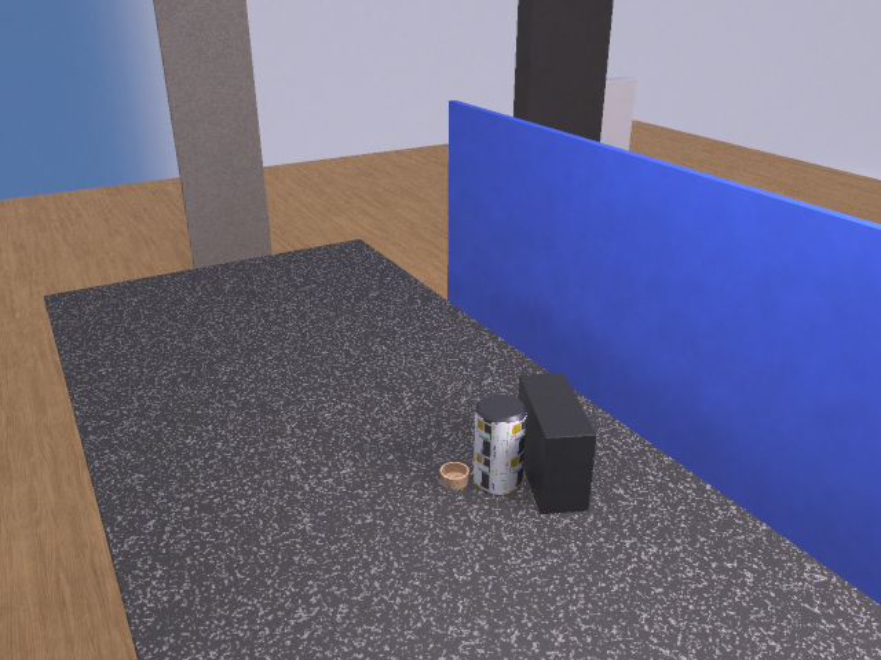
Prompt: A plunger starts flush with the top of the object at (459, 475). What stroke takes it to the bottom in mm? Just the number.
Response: 15

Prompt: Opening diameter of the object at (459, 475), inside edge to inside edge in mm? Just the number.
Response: 34

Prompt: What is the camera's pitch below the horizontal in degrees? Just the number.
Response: 26

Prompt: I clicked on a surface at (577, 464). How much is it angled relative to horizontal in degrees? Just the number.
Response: 90

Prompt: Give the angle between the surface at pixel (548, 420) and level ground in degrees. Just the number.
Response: 1

